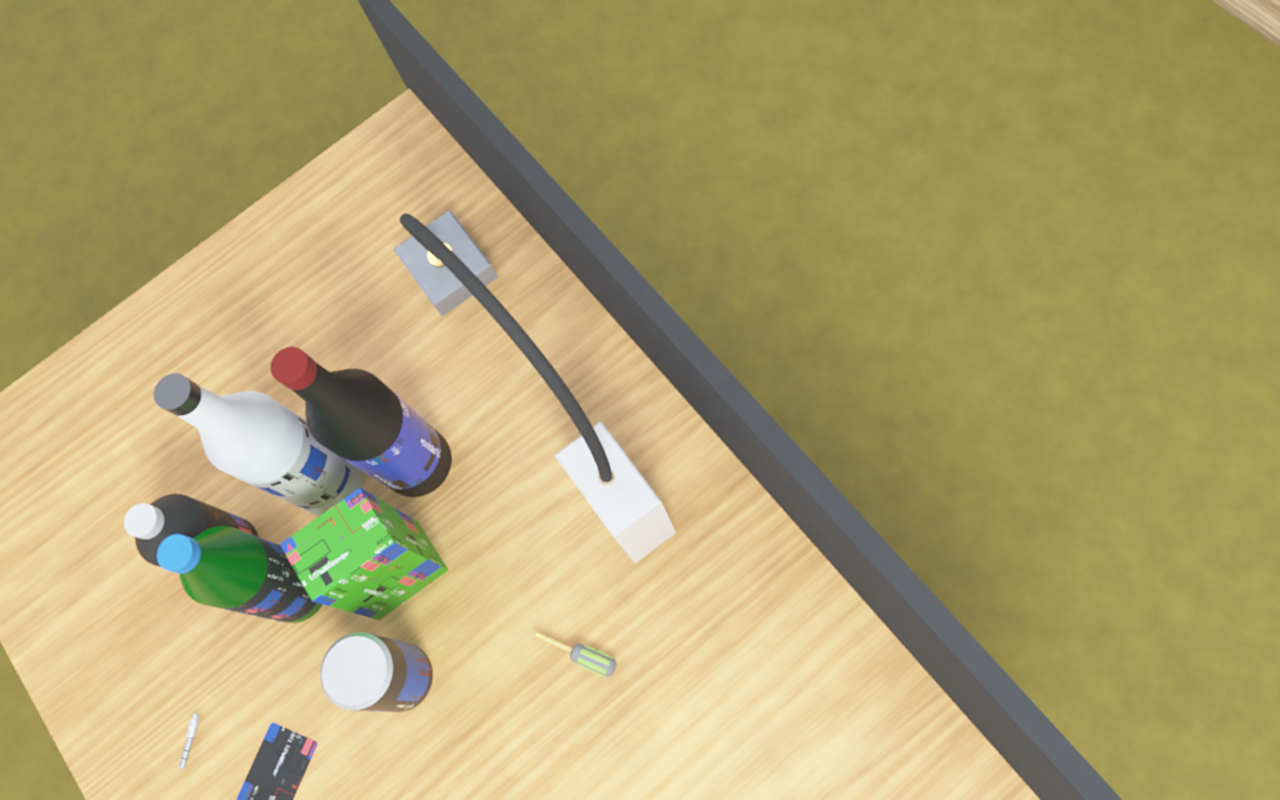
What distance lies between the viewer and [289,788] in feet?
3.216

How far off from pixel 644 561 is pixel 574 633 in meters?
0.097

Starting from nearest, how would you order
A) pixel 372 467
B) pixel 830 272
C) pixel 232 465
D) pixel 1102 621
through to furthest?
pixel 232 465
pixel 372 467
pixel 1102 621
pixel 830 272

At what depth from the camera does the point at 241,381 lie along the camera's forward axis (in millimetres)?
1122

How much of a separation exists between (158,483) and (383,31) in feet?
1.771

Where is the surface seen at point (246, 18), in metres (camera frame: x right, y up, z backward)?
(-0.890, 0.863, -2.303)

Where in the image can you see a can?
(375, 674)

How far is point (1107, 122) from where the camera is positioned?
1969mm

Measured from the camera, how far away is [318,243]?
1164mm

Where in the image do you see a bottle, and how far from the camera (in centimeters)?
[261, 444], 87.4 centimeters

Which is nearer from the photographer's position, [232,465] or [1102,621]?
[232,465]

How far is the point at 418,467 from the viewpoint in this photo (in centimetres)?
98.7

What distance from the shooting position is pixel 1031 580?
1.727m

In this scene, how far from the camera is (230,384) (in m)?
1.122

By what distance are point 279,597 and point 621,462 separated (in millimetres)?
349

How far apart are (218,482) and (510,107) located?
1.282 meters

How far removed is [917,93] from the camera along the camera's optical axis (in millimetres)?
2038

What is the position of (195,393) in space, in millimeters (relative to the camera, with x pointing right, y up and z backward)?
(-347, 5, -795)

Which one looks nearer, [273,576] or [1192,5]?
[273,576]
